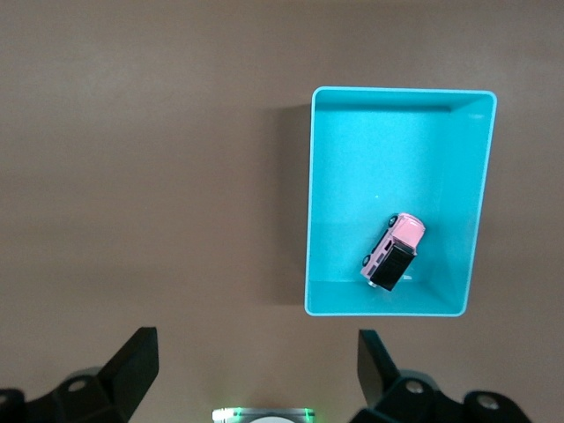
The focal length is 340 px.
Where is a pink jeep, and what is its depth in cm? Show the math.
Location: (392, 255)
Opposite edges: (370, 285), (416, 217)
Size in pixels = sqrt((416 - 370)^2 + (285 - 217)^2) = 82 px
Actual size ≈ 13.1 cm
Depth = focal length * actual size / size in pixels = 340 * 13.1 / 82 = 54.3 cm
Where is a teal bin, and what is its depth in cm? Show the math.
Location: (394, 150)
Opposite edges: (309, 199), (481, 206)
Size in pixels = sqrt((481 - 309)^2 + (206 - 199)^2) = 172 px
Actual size ≈ 25.0 cm
Depth = focal length * actual size / size in pixels = 340 * 25.0 / 172 = 49.4 cm
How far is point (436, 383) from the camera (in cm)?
63.3
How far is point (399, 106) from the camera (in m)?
0.529
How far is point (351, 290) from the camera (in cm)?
56.1
